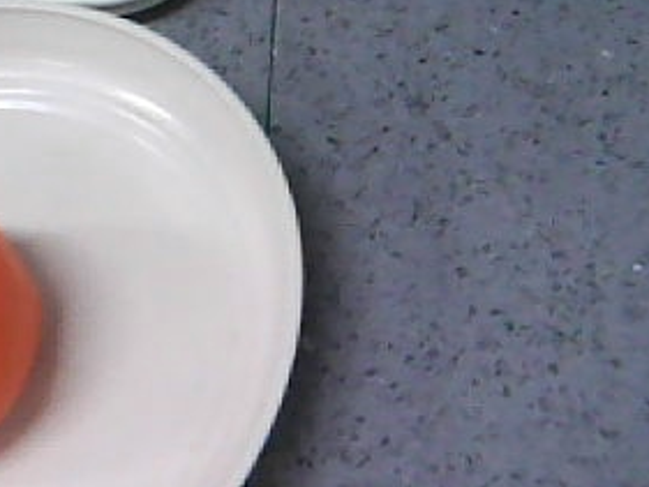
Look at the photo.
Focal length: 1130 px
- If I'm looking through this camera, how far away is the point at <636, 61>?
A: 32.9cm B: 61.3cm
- A
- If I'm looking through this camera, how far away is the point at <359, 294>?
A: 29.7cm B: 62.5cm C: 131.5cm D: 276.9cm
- A
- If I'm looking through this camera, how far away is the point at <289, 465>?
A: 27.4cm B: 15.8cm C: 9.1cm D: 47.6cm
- A
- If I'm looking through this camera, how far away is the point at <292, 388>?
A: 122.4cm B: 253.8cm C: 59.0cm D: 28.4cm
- D
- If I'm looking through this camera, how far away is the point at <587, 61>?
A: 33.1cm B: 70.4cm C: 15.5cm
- A
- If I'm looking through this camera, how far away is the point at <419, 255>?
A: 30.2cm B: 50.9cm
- A
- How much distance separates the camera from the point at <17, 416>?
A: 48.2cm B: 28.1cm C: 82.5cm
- B
